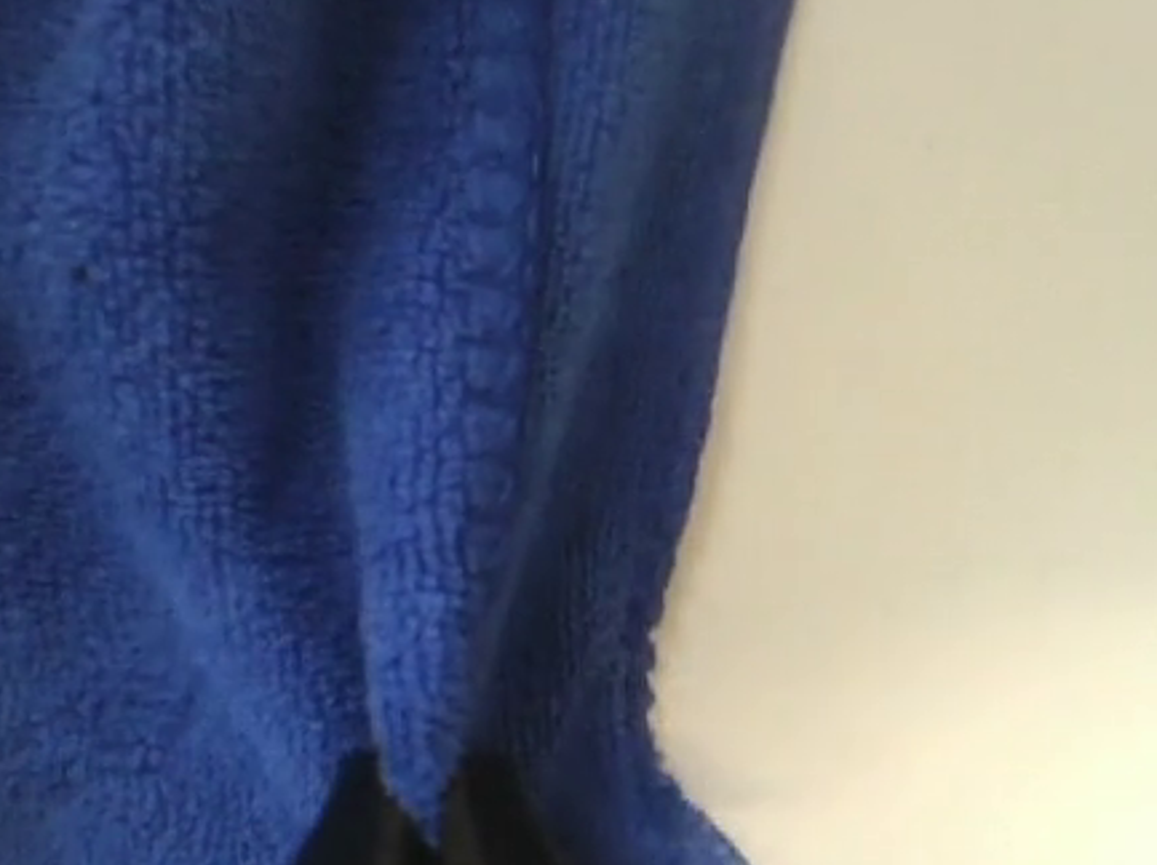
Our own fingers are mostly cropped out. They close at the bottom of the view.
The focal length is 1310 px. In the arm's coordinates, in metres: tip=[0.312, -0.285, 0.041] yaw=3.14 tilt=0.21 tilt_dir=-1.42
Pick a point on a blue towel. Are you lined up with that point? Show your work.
Blue towel: at (137, 353)
Where the gripper would land: (427, 761)
Offset right in the picture: about -0.027 m
Offset up in the picture: about 0.045 m
Picture right, in the arm's axes = (cos(yaw), sin(yaw)) = (cos(3.14), sin(3.14)) = (-1.000, 0.002)
Picture up, in the arm's axes = (-sin(yaw), cos(yaw)) = (-0.002, -1.000)
Move = offset right * picture right + offset up * picture up = -0.027 * (-1.000, 0.002) + 0.045 * (-0.002, -1.000) = (0.027, -0.045) m
New position = tip + move = (0.312, -0.285) + (0.027, -0.045) = (0.339, -0.330) m
Length of the move = sqrt(0.027^2 + (-0.045)^2) = 0.052 m
Lined up (within 0.02 m)? 0.052 >= 0.02, so no
